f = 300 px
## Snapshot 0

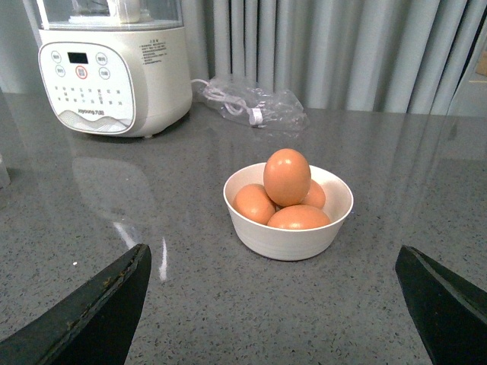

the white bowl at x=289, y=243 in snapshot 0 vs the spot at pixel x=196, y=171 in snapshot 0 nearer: the white bowl at x=289, y=243 in snapshot 0
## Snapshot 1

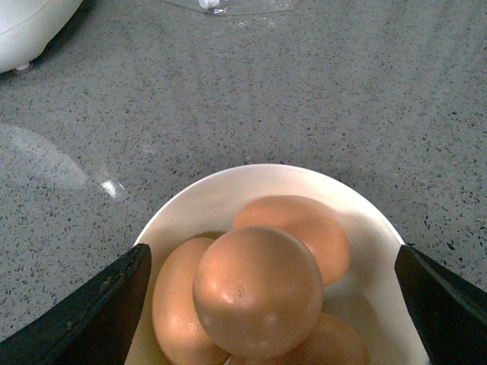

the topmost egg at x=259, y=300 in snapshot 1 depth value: 8.2 centimeters
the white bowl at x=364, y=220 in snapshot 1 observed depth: 12.6 centimeters
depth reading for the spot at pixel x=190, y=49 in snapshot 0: 62.7 centimeters
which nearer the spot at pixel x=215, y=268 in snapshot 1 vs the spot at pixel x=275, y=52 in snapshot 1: the spot at pixel x=215, y=268 in snapshot 1
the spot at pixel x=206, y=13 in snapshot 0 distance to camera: 60.4 centimeters
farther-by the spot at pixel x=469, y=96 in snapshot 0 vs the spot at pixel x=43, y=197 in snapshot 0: 26.0 centimeters
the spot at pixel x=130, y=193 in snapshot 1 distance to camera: 19.6 centimeters
